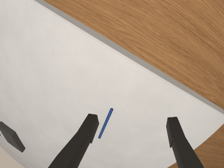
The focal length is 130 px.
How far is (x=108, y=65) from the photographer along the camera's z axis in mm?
149

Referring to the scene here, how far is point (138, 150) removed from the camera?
213mm

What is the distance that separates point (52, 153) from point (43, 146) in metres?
0.033

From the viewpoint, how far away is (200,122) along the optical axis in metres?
0.160

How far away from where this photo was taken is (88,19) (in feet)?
2.656

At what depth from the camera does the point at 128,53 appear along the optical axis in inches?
6.12

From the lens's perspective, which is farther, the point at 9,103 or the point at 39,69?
the point at 9,103

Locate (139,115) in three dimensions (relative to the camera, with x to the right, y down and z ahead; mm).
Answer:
(36, 43, 172)

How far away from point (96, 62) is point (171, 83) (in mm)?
94

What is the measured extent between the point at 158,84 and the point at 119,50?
0.061 meters

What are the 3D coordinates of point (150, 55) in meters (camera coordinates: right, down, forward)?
(0.255, -0.188, 0.827)

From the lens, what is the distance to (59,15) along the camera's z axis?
0.449 ft

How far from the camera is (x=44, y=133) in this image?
0.855 feet

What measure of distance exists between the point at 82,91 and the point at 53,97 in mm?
59

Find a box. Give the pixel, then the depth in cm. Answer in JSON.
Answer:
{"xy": [13, 134], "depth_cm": 31.3}

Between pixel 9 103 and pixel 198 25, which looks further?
pixel 198 25

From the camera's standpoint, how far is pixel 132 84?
0.153m

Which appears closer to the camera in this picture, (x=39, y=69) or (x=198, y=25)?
(x=39, y=69)
